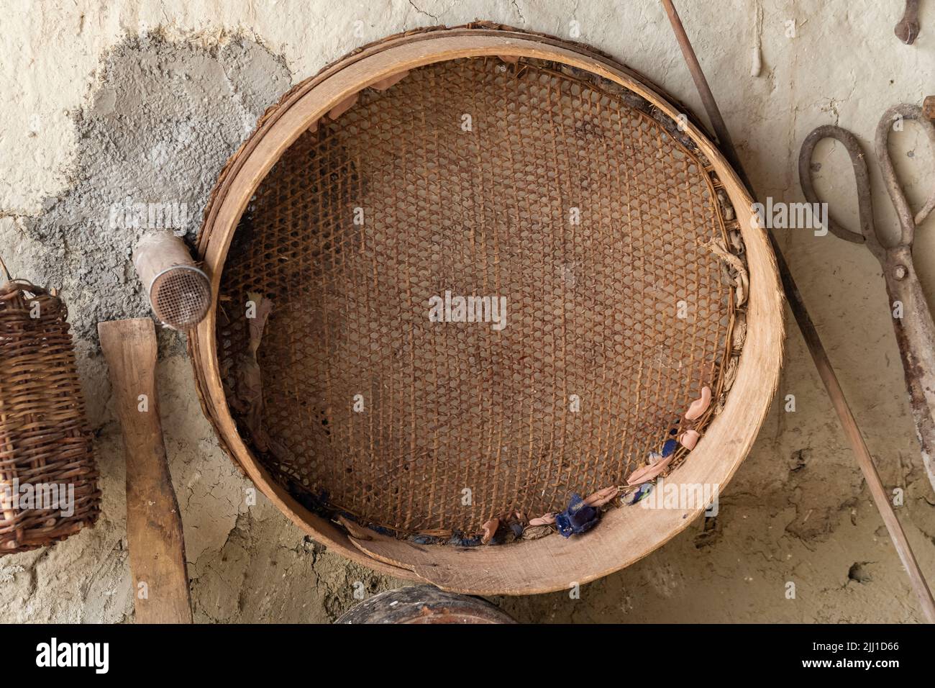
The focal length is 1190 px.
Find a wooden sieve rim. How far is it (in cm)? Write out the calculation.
Location: (516, 556)
Endpoints: (292, 93), (661, 542)
Span in pixels = √((661 - 292)² + (542 - 93)²) = 581 px
Physical span ≈ 47.3 cm
Distance from the camera = focal length · physical span / span in pixels = 1190 · 47.3 / 581 = 96.9 cm
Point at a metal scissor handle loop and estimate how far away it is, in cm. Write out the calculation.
Location: (857, 178)
Endpoints: (818, 127), (877, 257)
Span in pixels = √((877 - 818)² + (257 - 127)²) = 143 px
Physical span ≈ 12.6 cm
Distance from the camera = focal length · physical span / span in pixels = 1190 · 12.6 / 143 = 104.9 cm
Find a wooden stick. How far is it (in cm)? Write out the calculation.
Location: (148, 478)
Endpoints: (125, 321), (167, 622)
Span in pixels = √((167 - 125)² + (622 - 321)²) = 304 px
Physical span ≈ 24.4 cm
Distance from the camera = focal length · physical span / span in pixels = 1190 · 24.4 / 304 = 95.5 cm
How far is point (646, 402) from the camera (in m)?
1.057
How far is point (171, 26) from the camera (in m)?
0.987
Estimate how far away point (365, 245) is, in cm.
101.2
